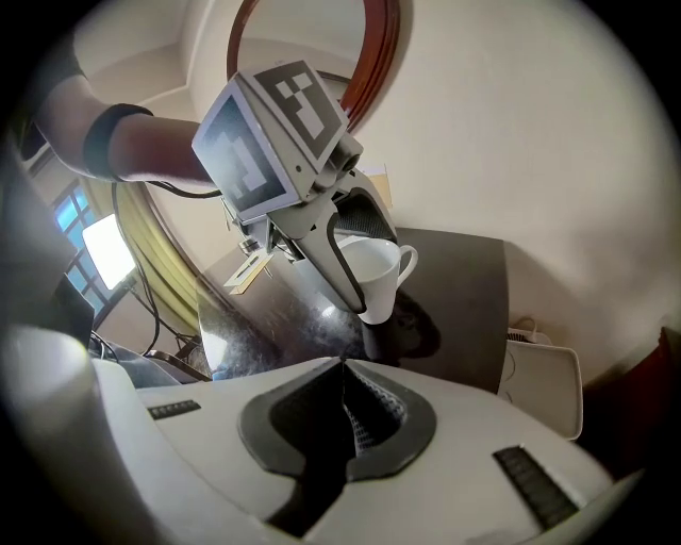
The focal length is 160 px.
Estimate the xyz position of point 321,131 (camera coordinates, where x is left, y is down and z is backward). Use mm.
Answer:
(12, -88, -79)

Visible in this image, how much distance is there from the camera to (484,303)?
7.19 inches

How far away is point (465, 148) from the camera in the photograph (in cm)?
21.8

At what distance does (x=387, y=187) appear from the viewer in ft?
1.272

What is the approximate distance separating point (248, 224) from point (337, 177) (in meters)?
0.081

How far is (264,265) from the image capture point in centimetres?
50.2

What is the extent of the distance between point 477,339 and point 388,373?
154 mm

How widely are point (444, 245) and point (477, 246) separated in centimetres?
7.1

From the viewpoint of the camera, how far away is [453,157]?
244 mm

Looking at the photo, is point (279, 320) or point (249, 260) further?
point (249, 260)

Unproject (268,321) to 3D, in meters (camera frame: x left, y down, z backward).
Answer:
(0.145, 0.093, -0.295)

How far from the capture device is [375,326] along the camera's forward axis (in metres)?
0.221

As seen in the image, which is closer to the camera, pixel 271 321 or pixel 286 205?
pixel 286 205

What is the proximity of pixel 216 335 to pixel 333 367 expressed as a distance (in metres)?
0.364

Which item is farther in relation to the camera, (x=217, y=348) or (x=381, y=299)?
(x=217, y=348)

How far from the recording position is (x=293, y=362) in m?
0.213

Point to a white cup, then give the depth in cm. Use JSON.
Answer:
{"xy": [375, 269], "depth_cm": 20.0}

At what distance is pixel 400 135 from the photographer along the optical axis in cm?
28.1
